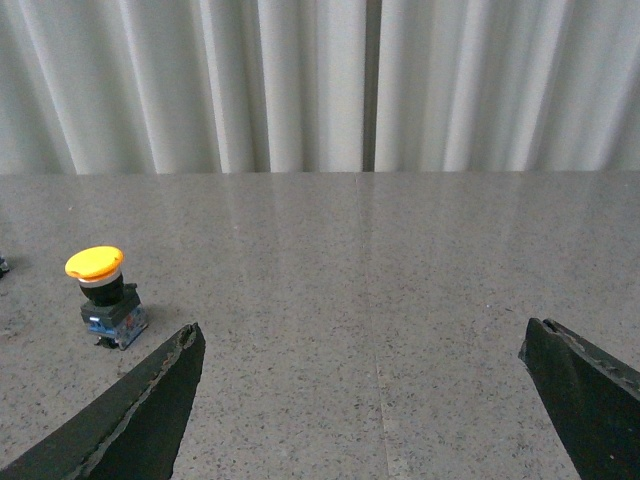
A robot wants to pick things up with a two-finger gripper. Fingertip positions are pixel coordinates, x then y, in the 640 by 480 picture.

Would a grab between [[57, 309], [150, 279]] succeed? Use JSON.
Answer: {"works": true}

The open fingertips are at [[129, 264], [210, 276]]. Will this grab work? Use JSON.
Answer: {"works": false, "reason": "misses"}

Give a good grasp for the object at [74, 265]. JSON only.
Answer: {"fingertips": [[61, 304], [145, 278]]}

